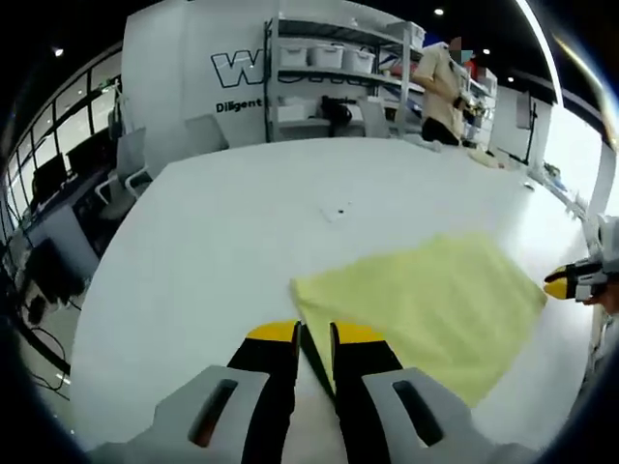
the flat pale-yellow cloth garment seen at <425, 309> camera range (cm)	18.6
camera depth of the white bench seen at <223, 251> (cm)	26.9
camera range to the spot at pixel <249, 263> (cm)	25.3
the spot at pixel <307, 81> depth estimate (cm)	202.1
farther from lens, the spot at pixel <210, 152> or the spot at pixel <333, 179>	spot at pixel <210, 152>
camera-to-spot at pixel <430, 189> distance (cm)	44.7
lens-to-spot at pixel <416, 320> distance (cm)	17.6
